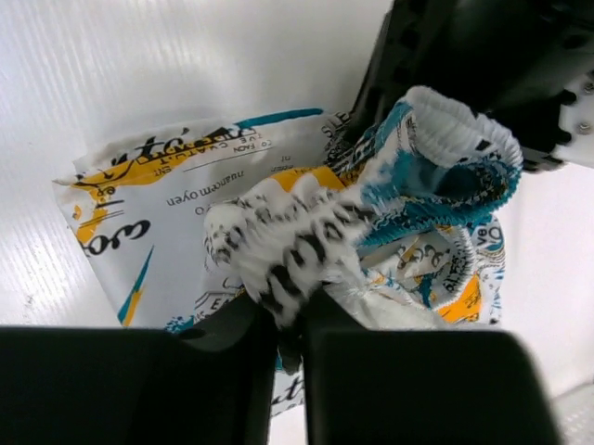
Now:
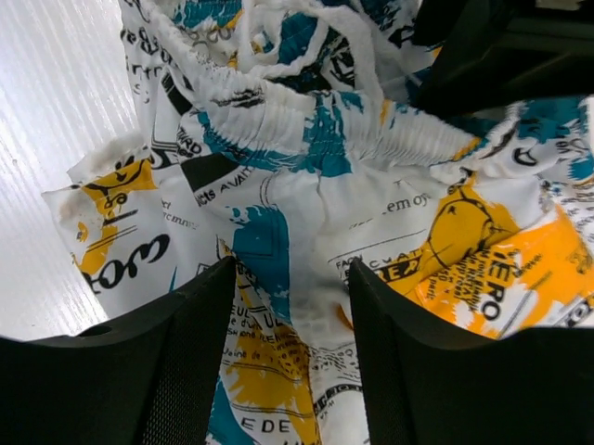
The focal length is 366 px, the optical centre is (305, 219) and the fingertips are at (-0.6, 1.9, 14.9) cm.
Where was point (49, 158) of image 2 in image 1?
[58, 148]
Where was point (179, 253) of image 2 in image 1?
[158, 235]
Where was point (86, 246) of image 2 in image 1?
[79, 223]
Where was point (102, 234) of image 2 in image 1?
[93, 215]
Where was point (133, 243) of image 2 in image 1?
[118, 223]
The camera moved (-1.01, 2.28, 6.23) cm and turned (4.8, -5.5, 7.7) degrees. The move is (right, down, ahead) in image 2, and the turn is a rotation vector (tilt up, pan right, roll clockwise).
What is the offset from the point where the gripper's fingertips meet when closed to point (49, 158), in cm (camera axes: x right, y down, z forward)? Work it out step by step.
Match in image 1: (58, 148)
Lens distortion: small
Corrected for the turn = (58, 148) rotated by (-4.8, 5.5, -7.7) degrees = (103, 212)
Disparity in x = 103 - 49 = 54 px
Pixels from centre = 103 - 305 = -202 px
Depth = (focal length × move right - pixels from centre × move ahead) / disparity = (366 × (-1.01) - (-202) × 6.23) / 54 = (-369.66 - (-1258.46)) / 54 = 888.8 / 54 = 16.5 cm
Right of the camera ≈ -11.7 cm
Down from the camera ≈ -2.8 cm
From the fingertips = (right, down, depth) - fingertips = (-11.7, -2.8, 16.5) - (-0.6, 1.9, 14.9) = (-11.1, -4.7, 1.6) cm
Between the fingers? no
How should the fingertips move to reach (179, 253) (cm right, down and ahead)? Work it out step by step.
Match in image 1: (158, 235)
Lens distortion: small
Corrected for the turn = (158, 235) rotated by (-4.8, 5.5, -7.7) degrees = (202, 282)
Disparity in y = 282 - 253 = 29 px
Pixels from centre = 282 - 219 = 63 px
Depth = (focal length × move down - pixels from centre × move ahead) / disparity = (366 × 2.28 - 63 × 6.23) / 29 = (834.48 - 392.49) / 29 = 441.99 / 29 = 15.2 cm
Right of the camera = (x - centre x) × depth / focal length = (179 - 305) × 15.2 / 366 = -5.2 cm
Down from the camera = (y - centre y) × depth / focal length = (253 - 219) × 15.2 / 366 = 1.4 cm
From the fingertips = (right, down, depth) - fingertips = (-5.2, 1.4, 15.2) - (-0.6, 1.9, 14.9) = (-4.6, -0.5, 0.3) cm
Between the fingers? maybe
